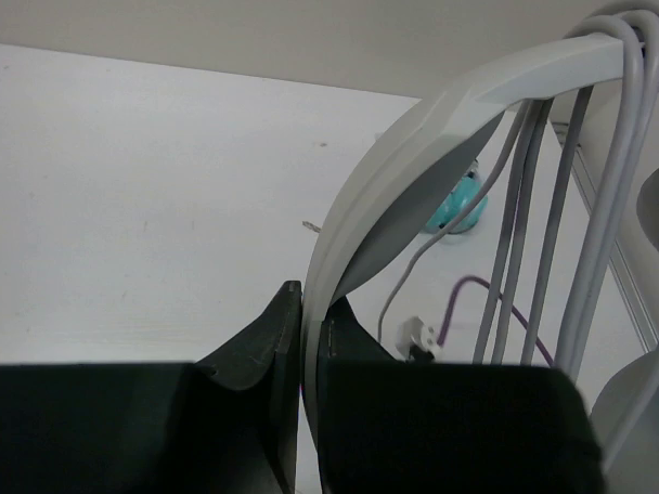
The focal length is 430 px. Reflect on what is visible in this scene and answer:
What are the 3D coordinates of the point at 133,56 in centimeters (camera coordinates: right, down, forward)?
(-33.0, -32.1, 71.3)

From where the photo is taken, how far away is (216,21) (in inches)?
26.36

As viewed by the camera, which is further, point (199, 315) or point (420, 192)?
point (199, 315)

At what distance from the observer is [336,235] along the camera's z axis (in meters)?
0.11

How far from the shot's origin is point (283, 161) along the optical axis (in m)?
0.70

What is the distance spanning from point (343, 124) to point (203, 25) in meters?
0.28

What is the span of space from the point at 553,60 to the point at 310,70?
0.74 meters

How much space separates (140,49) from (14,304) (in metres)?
0.45

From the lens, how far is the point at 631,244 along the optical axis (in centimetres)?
79.1

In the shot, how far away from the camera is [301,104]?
0.77m

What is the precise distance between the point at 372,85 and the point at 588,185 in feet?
1.60

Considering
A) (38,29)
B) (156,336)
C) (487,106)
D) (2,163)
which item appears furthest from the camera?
(38,29)

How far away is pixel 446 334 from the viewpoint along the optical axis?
2.047 feet

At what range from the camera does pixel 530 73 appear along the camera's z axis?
9.3 cm

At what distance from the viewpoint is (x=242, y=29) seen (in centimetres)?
68.6

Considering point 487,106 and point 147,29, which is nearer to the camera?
point 487,106

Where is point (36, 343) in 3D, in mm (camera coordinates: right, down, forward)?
(-342, 113, 493)

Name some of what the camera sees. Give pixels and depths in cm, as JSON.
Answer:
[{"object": "headband", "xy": [418, 145], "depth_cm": 9.5}]
